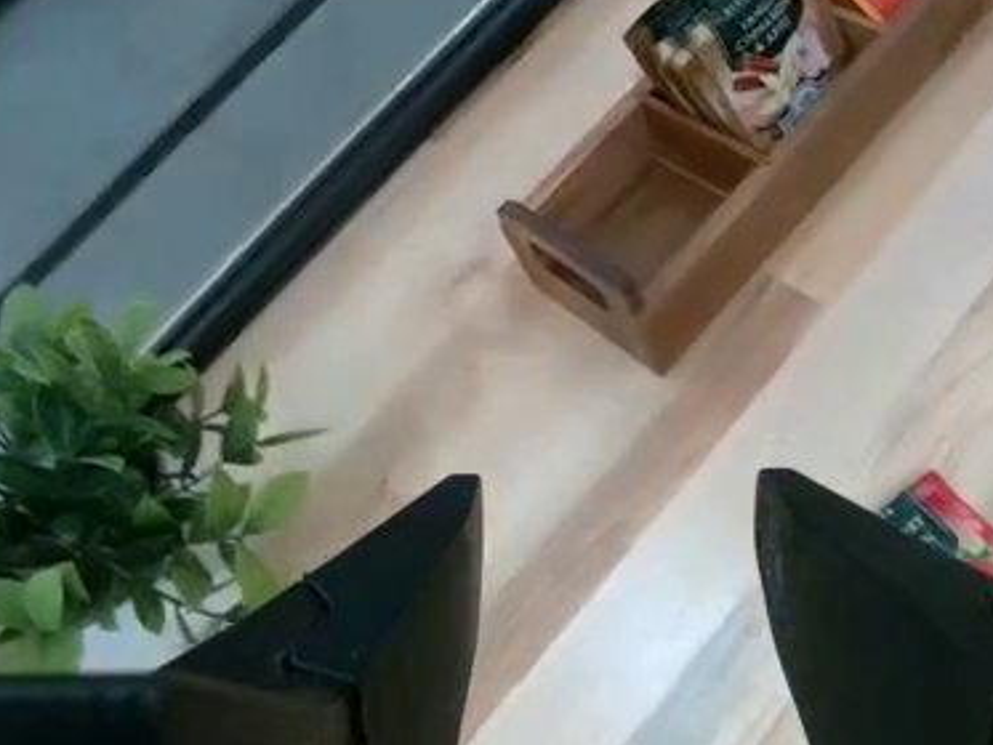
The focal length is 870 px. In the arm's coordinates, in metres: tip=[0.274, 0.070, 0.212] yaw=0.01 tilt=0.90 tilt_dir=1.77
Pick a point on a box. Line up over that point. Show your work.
Box: pixel (757, 131)
Spot straight below the gripper: (727, 739)
Gap right in the image ~ 0.038 m
Gap up in the image ~ 0.218 m
Image right, in the arm's axes = (cos(yaw), sin(yaw)) = (cos(0.01), sin(0.01)) = (1.000, 0.010)
Image up, in the arm's axes = (-sin(yaw), cos(yaw)) = (-0.010, 1.000)
Move = gap right * image right + gap up * image up = 0.038 * (1.000, 0.010) + 0.218 * (-0.010, 1.000) = (0.036, 0.218) m
Goal = tip + move = (0.274, 0.070) + (0.036, 0.218) = (0.310, 0.288) m
Distance to move = sqrt(0.036**2 + 0.218**2) = 0.221 m
Lined up already (within 0.02 m)? 0.221 >= 0.02, so no
